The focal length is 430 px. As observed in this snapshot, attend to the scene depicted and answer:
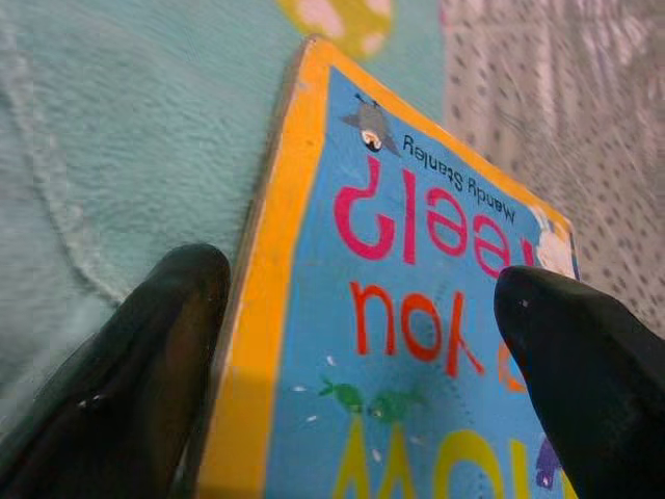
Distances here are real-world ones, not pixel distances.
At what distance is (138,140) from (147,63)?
21mm

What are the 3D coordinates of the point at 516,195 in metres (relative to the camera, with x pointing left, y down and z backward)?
(-0.072, -0.022, -0.172)

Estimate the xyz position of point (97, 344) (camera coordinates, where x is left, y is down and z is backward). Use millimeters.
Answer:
(36, 14, -63)

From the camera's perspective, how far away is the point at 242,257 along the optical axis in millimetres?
96

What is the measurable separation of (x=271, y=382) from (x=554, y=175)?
0.187 meters

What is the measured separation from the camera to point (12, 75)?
0.280 ft

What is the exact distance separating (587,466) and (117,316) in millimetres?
81

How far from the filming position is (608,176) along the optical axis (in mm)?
249

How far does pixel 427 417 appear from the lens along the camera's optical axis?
108 millimetres

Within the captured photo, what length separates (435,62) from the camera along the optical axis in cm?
18.0

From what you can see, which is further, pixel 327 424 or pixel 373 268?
pixel 373 268

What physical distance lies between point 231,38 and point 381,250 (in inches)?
2.92

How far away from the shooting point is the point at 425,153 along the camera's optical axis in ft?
0.468

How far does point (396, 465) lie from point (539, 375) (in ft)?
0.130

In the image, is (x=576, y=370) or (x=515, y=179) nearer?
(x=576, y=370)

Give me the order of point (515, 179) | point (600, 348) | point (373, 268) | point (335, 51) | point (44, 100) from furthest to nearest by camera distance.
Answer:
point (515, 179) → point (335, 51) → point (373, 268) → point (44, 100) → point (600, 348)

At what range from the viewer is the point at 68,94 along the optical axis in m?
0.091

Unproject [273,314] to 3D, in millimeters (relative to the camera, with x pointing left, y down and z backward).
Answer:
(15, 14, -94)

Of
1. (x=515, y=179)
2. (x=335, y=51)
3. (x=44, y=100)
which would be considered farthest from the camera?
(x=515, y=179)

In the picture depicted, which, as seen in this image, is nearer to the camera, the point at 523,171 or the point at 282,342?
the point at 282,342

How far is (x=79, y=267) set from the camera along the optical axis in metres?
0.086

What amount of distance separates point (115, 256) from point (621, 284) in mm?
230

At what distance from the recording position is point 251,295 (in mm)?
92
